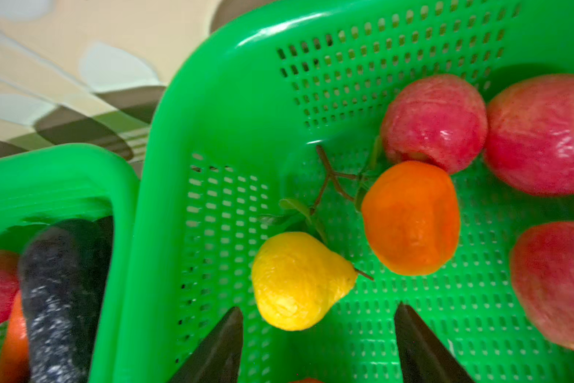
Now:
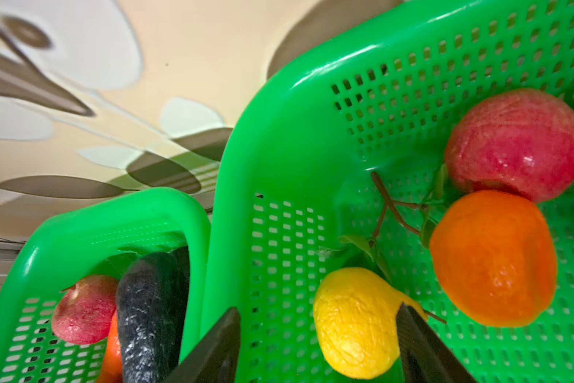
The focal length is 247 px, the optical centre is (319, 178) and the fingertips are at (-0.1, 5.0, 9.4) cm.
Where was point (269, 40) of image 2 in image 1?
out of view
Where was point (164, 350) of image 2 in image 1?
[83, 322]
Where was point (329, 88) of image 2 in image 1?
[274, 52]
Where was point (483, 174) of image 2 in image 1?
[409, 145]
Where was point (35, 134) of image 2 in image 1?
out of view
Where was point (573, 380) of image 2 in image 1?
[466, 317]
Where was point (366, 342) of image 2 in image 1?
[300, 295]
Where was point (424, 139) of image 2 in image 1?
[364, 116]
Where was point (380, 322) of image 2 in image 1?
[314, 277]
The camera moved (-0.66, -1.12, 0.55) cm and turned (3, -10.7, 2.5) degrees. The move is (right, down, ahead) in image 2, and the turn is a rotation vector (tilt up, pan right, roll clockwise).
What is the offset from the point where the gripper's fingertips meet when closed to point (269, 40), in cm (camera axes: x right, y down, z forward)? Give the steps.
Same point in image 1: out of view, so can't triangulate
Depth by eye ≈ 13.2 cm
Right of the camera ≈ -2.7 cm
Down from the camera ≈ -6.9 cm
From the fingertips = (right, down, depth) - fingertips = (-2.7, -6.9, 13.2) - (-0.1, 5.0, 9.4) = (-2.6, -11.9, 3.8) cm
Between the fingers? no
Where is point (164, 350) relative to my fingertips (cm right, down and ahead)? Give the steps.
Same point in image 1: (83, 322)
Lens distortion: small, but non-square pixels can throw off triangulation
Depth by eye ≈ 16.3 cm
Right of the camera ≈ -10.2 cm
Down from the camera ≈ 10.6 cm
From the fingertips = (right, down, depth) - fingertips = (-10.2, 10.6, 16.3) - (-0.1, 5.0, 9.4) = (-10.1, 5.6, 6.9) cm
Between the fingers? no
